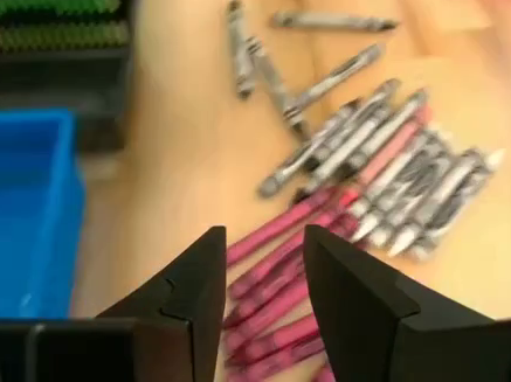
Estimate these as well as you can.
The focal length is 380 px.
1. distance left right from fingers to the magenta crayons at pixel (284, 300) (mm)?
Right by 14 mm.
2. remaining gripper advance to the magenta crayons at pixel (284, 300)?
(A) 87 mm (B) 55 mm (C) 35 mm
B
